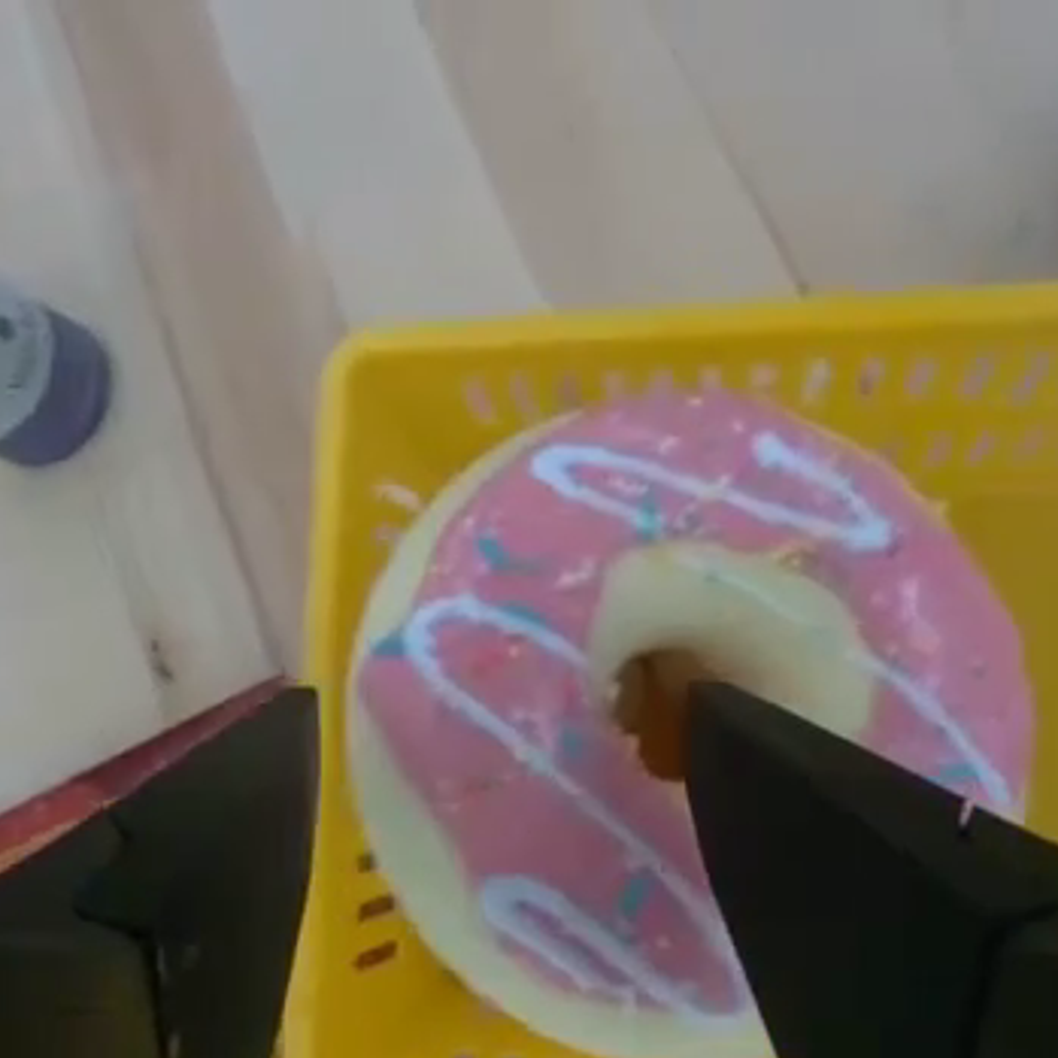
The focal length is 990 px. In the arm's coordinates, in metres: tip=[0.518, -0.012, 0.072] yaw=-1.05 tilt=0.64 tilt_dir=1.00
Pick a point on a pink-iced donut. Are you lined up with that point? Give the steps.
Pink-iced donut: pixel (683, 525)
Going straight down, the gripper lands at: (521, 727)
Gap right in the picture ≈ 0.019 m
Gap up in the picture ≈ 0.023 m
Picture right, in the arm's axes = (cos(yaw), sin(yaw)) = (cos(-1.05), sin(-1.05)) = (0.498, -0.867)
Picture up, in the arm's axes = (-sin(yaw), cos(yaw)) = (0.867, 0.498)
Move = gap right · picture right + gap up · picture up = 0.019 · (0.498, -0.867) + 0.023 · (0.867, 0.498) = (0.029, -0.005) m
Goal = tip + move = (0.518, -0.012) + (0.029, -0.005) = (0.547, -0.017) m
Length of the move = √(0.029² + (-0.005)²) = 0.029 m
Lined up (within 0.02 m)? 0.029 ≥ 0.02, so no
